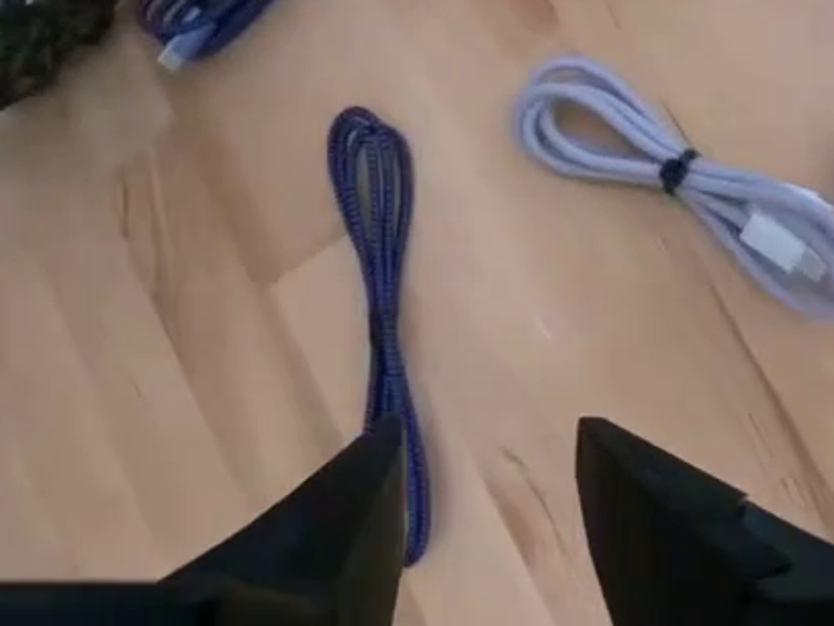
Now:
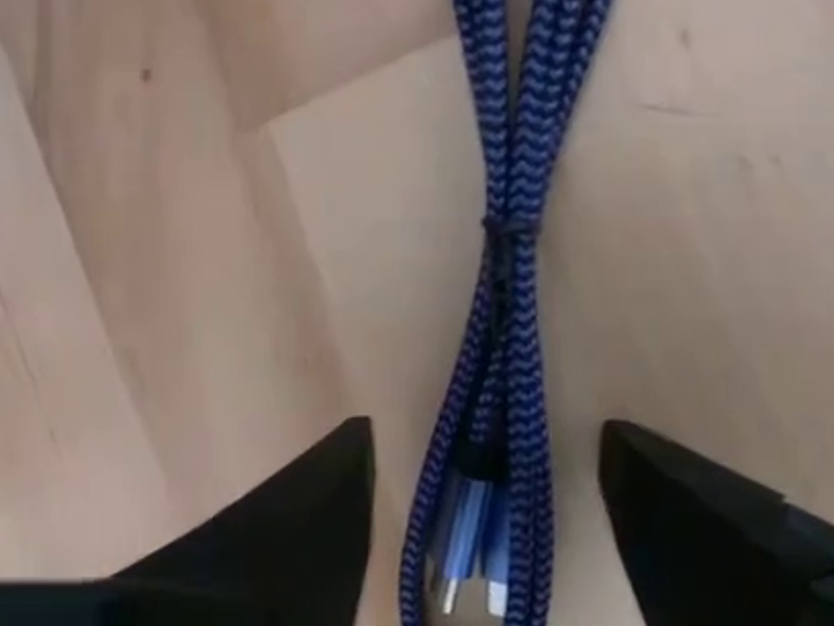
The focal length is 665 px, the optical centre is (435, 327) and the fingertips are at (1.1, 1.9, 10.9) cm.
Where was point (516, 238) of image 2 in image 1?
[381, 316]
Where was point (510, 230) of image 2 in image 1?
[383, 314]
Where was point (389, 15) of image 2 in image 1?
[318, 228]
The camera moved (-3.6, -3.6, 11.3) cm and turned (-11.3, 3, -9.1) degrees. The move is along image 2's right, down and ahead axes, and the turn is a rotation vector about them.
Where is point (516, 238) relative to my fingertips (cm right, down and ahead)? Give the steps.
Same point in image 1: (381, 316)
Lens distortion: small
With the camera's turn undone = (381, 316) rotated by (11.3, -3, 9.1) degrees = (357, 171)
Shift in x = 357 - 516 = -159 px
Pixels from centre = 357 - 435 = -78 px
Depth = (focal length * move right - pixels from centre * move ahead) / shift = (665 * (-3.6) - (-78) * 11.3) / (-159) = (-2394 - (-881.4)) / (-159) = -1512.6 / (-159) = 9.5 cm
Right of the camera = (x - centre x) * depth / focal length = (516 - 435) * 9.5 / 665 = 1.2 cm
Down from the camera = (y - centre y) * depth / focal length = (238 - 327) * 9.5 / 665 = -1.3 cm
From the fingertips = (right, down, depth) - fingertips = (1.2, -1.3, 9.5) - (1.1, 1.9, 10.9) = (0.1, -3.2, -1.4) cm
Between the fingers? no
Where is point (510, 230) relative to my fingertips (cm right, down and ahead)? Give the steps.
Same point in image 1: (383, 314)
Lens distortion: small
With the camera's turn undone = (383, 314) rotated by (11.3, -3, 9.1) degrees = (360, 169)
Shift in x = 360 - 510 = -150 px
Pixels from centre = 360 - 435 = -75 px
Depth = (focal length * move right - pixels from centre * move ahead) / shift = (665 * (-3.6) - (-75) * 11.3) / (-150) = (-2394 - (-847.5)) / (-150) = -1546.5 / (-150) = 10.3 cm
Right of the camera = (x - centre x) * depth / focal length = (510 - 435) * 10.3 / 665 = 1.2 cm
Down from the camera = (y - centre y) * depth / focal length = (230 - 327) * 10.3 / 665 = -1.5 cm
From the fingertips = (right, down, depth) - fingertips = (1.2, -1.5, 10.3) - (1.1, 1.9, 10.9) = (0.1, -3.4, -0.6) cm
Between the fingers? no
